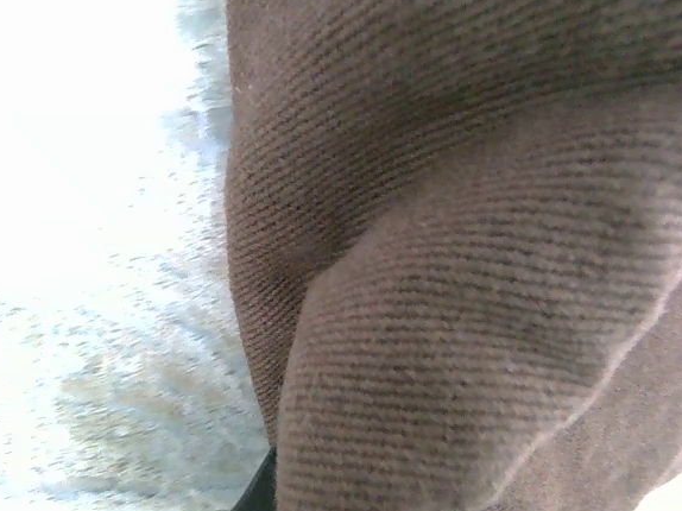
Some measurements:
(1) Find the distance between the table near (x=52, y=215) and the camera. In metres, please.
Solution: 0.078
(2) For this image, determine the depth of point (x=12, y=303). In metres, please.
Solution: 0.078
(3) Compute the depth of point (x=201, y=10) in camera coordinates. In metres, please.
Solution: 0.084
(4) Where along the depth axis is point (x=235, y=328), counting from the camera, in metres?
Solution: 0.097
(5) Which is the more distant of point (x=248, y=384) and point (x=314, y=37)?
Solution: point (x=248, y=384)
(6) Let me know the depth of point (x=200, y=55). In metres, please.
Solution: 0.085
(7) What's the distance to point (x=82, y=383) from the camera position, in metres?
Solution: 0.085
